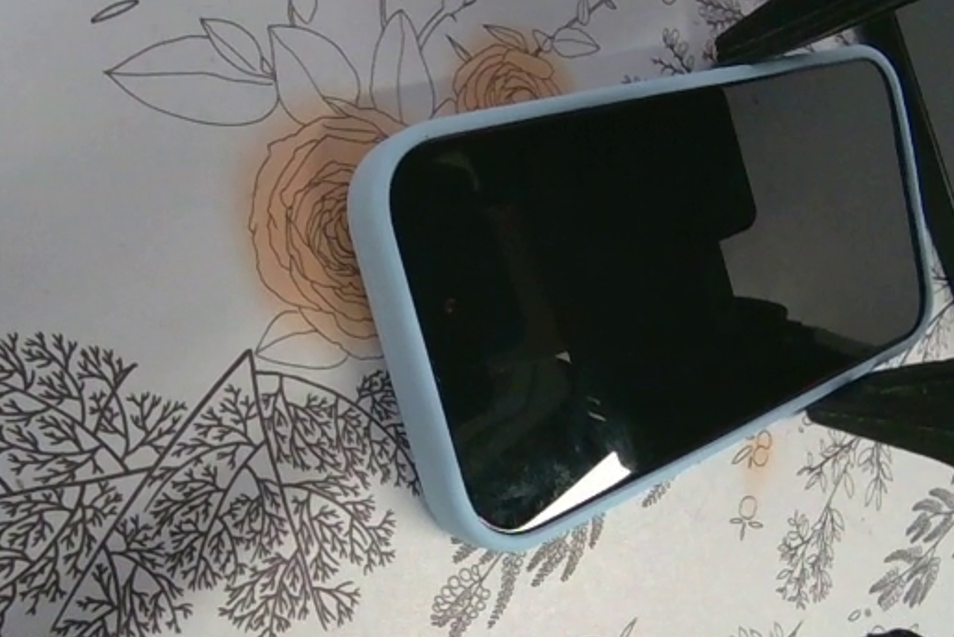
Q: To put the light blue case at (448,504) at the phone at (639,246), which way in the frame must it move? Answer with up or down. Return JSON.
A: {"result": "up"}
Q: For the phone at (639,246), the stationary target, which direction must the light blue case at (448,504) be moved horizontally in the image? Return JSON.
A: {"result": "right"}
Q: Looking at this image, is the phone at (639,246) narrow enough for a gripper whose fingers open to 10 cm? Return JSON.
A: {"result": true}
